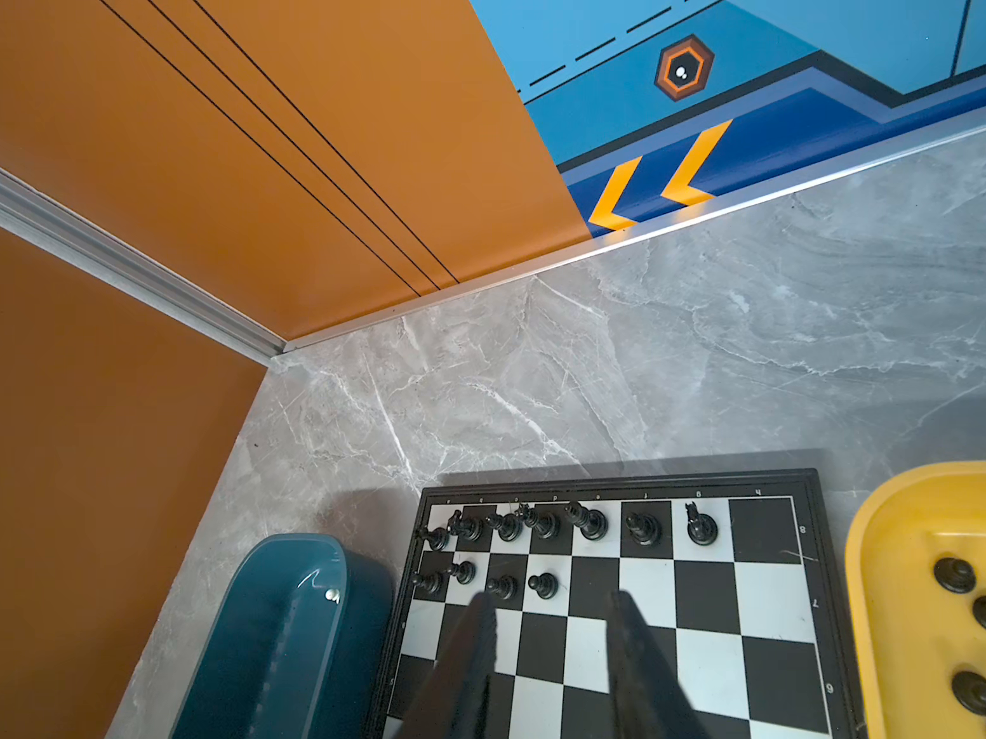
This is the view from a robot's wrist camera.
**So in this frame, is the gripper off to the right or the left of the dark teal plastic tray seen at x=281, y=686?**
Right.

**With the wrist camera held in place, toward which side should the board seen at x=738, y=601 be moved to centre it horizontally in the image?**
Left.

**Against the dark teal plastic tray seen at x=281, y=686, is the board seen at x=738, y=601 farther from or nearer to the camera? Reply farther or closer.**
Closer.

